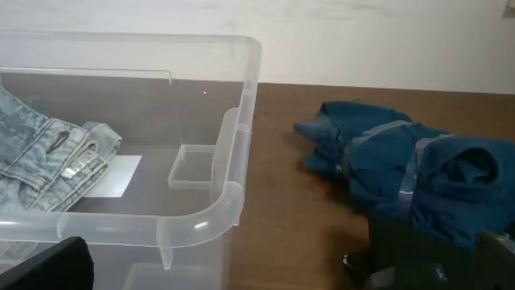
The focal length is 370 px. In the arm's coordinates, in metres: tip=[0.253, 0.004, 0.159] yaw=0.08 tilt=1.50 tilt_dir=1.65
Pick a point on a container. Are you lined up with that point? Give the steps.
Container: pixel (164, 85)
Going straight down, the gripper lands: below the picture
Offset right in the picture: about -0.112 m
Offset up in the picture: about 0.307 m
Picture right, in the arm's axes = (cos(yaw), sin(yaw)) = (cos(0.08), sin(0.08)) = (0.997, 0.080)
Picture up, in the arm's axes = (-sin(yaw), cos(yaw)) = (-0.080, 0.997)
Move = offset right * picture right + offset up * picture up = -0.112 * (0.997, 0.080) + 0.307 * (-0.080, 0.997) = (-0.136, 0.297) m
New position = tip + move = (0.253, 0.004) + (-0.136, 0.297) = (0.117, 0.301) m
Length of the move = sqrt((-0.136)^2 + 0.297^2) = 0.327 m
Lined up (within 0.02 m)? 0.327 >= 0.02, so no
